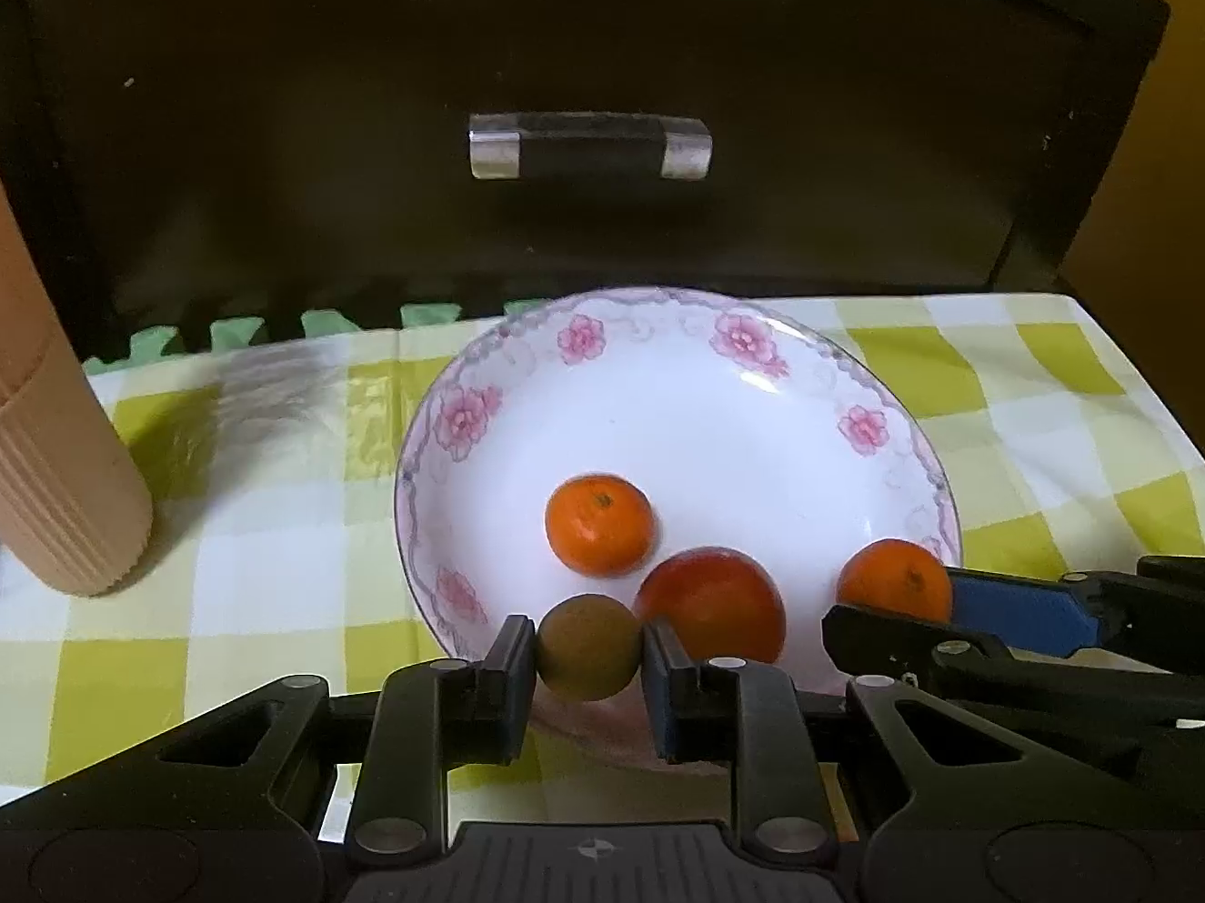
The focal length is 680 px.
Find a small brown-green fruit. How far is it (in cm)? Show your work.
Pixel: (588, 647)
Opposite edges: (587, 702), (591, 593)
Size in the image = sqrt((591 - 587)^2 + (702 - 593)^2) = 109 px
Physical size: about 2.5 cm
Depth = focal length * physical size / size in the image = 680 * 2.5 / 109 = 15.6 cm
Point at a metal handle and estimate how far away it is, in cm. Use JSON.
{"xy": [588, 147], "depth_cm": 23.0}
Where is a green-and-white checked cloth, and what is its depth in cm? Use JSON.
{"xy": [1052, 427], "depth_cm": 27.6}
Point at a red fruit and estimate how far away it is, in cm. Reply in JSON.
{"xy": [713, 605], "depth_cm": 17.1}
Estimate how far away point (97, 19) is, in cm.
15.8
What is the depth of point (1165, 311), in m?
0.592
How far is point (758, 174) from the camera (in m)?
0.264
